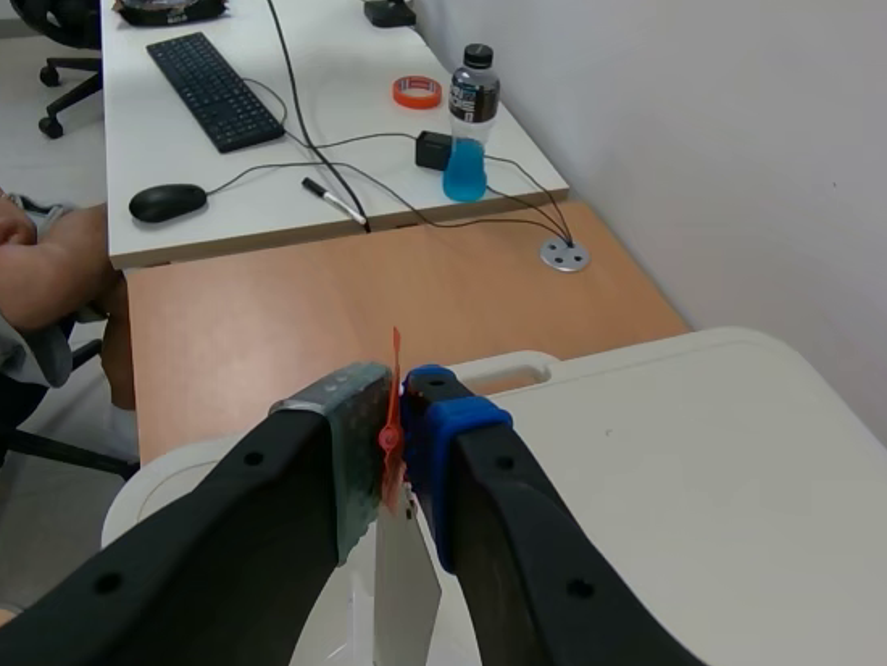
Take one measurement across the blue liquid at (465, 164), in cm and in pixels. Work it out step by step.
Physical span ≈ 9.0 cm
Opposite edges: (465, 139), (465, 200)
Apparent span = 200 − 139 = 61 px
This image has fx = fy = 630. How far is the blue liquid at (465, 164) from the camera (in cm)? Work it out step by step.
Distance = focal length × physical span / apparent span = 630 × 9.0 / 61 = 93.0 cm
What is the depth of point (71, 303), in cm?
89.3
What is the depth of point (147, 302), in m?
0.801
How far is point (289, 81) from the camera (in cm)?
115.5
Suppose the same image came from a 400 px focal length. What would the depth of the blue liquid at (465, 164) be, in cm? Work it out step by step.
Distance = focal length × physical span / apparent span = 400 × 9.0 / 61 = 59.0 cm
